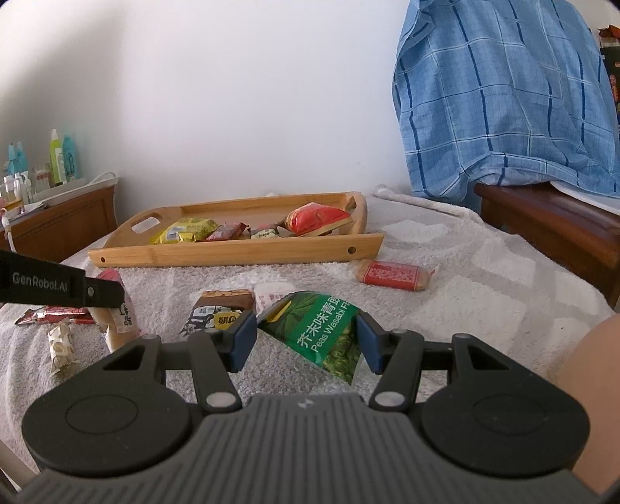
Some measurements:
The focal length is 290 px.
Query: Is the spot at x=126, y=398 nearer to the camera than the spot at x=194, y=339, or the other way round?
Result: The spot at x=126, y=398
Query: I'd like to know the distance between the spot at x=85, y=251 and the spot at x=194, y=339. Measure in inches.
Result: About 21.1 inches
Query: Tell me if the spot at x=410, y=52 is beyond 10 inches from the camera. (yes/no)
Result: Yes
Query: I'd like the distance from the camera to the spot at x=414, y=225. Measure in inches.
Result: About 15.7 inches
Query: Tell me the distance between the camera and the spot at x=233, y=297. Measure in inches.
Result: About 9.0 inches
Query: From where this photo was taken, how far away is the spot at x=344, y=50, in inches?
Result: About 23.8 inches
